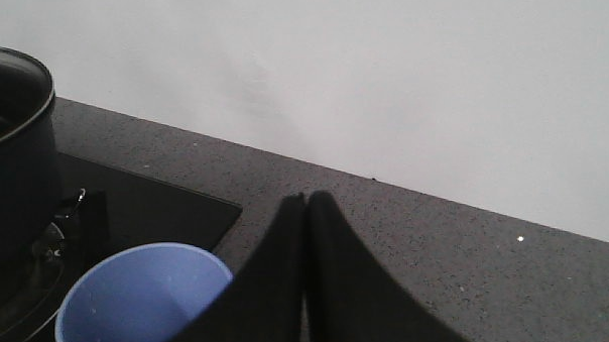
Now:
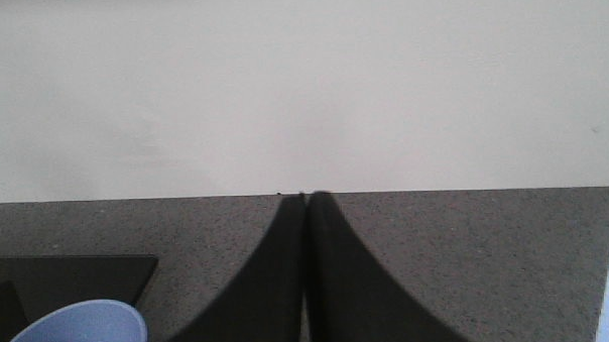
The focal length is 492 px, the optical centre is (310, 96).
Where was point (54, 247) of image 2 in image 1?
[146, 167]
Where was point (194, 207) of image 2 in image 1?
[284, 166]
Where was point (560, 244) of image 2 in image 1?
out of view
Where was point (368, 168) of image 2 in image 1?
[478, 180]
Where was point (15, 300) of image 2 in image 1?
[105, 214]
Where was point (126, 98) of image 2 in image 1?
[246, 39]
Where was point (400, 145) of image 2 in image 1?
[524, 166]
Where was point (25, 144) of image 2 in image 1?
[140, 60]
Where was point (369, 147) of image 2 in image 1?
[486, 158]
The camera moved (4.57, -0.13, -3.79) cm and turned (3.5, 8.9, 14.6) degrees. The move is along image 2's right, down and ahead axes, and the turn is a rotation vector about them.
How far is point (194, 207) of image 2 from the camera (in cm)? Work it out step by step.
Same point in image 1: (284, 166)
Lens distortion: small
Without the rotation = (284, 166) rotated by (-3.5, -8.9, -14.6) degrees = (229, 213)
Parallax in x = 229 − 194 = 35 px
Pixels from centre = 229 − 310 = -81 px
Depth = (focal length × move right − pixels from centre × move ahead) ÷ parallax = (492 × 4.57 − (-81) × (-3.79)) ÷ 35 = (2248.44 − 306.99) ÷ 35 = 1941.45 ÷ 35 = 55.5 cm
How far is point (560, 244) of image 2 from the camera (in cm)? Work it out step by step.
Same point in image 1: out of view, so can't triangulate
Depth by eye ≈ 44.5 cm
